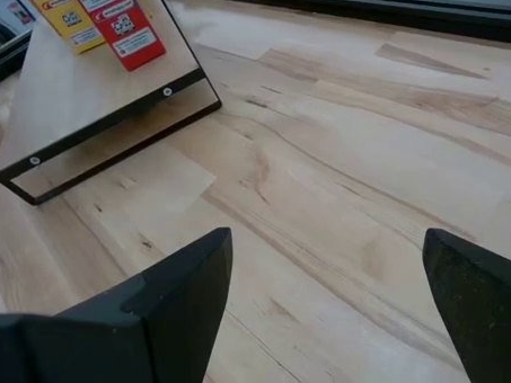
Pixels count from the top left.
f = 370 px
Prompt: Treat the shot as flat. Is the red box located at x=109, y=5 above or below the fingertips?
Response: above

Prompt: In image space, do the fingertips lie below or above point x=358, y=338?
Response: above

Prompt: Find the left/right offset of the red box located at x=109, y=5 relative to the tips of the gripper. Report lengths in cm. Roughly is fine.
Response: 18 cm to the left

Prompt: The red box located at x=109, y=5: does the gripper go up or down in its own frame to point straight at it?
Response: up

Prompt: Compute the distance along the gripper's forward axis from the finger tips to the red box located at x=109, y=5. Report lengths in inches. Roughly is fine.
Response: 10 in

